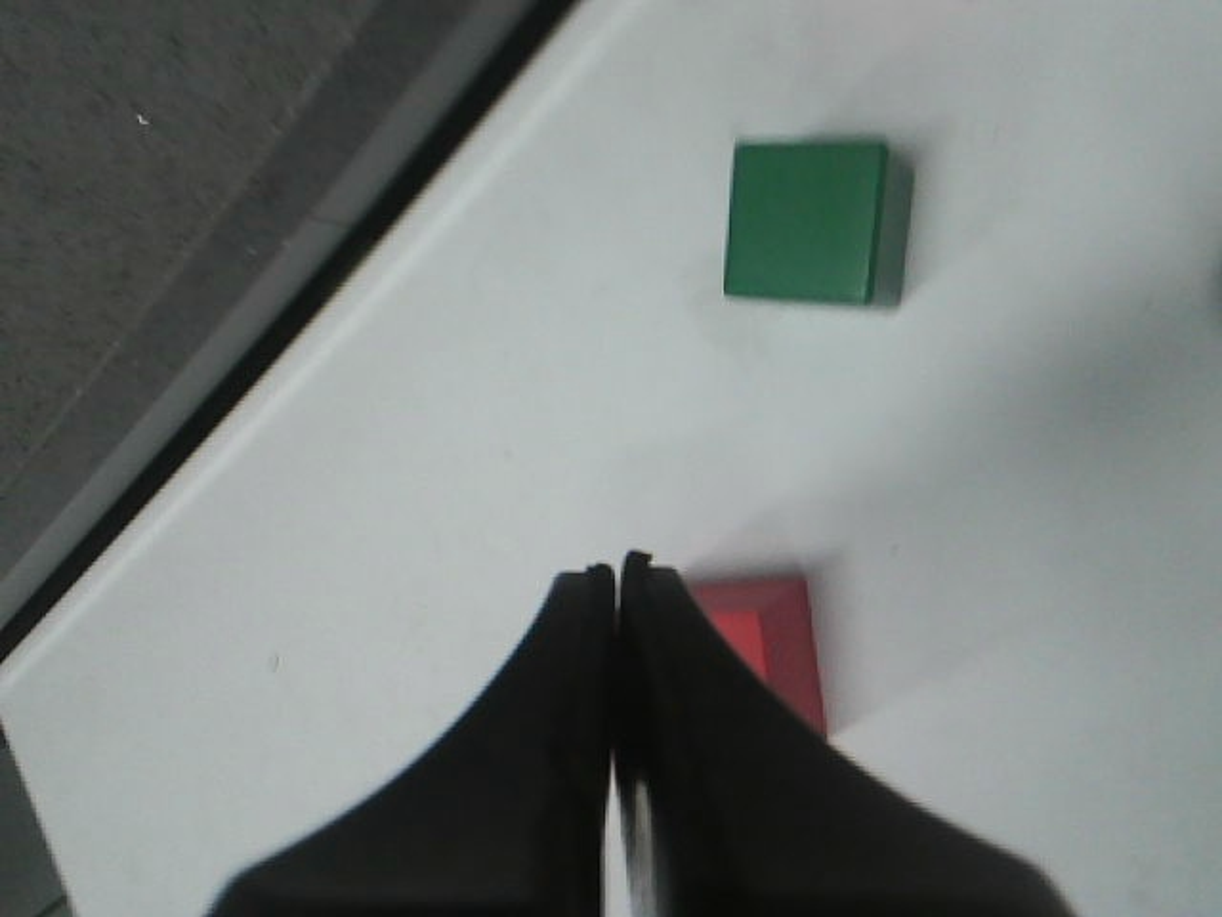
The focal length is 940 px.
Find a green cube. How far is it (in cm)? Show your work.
Location: (816, 209)
Edges: (730, 214), (905, 225)
Apparent size = sqrt((905 - 730)^2 + (225 - 214)^2) = 175 px
Real size ≈ 5.7 cm
Depth = focal length * real size / apparent size = 940 * 5.7 / 175 = 30.6 cm
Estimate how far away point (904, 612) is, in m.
0.331
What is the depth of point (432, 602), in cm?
43.4
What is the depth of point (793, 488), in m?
0.348
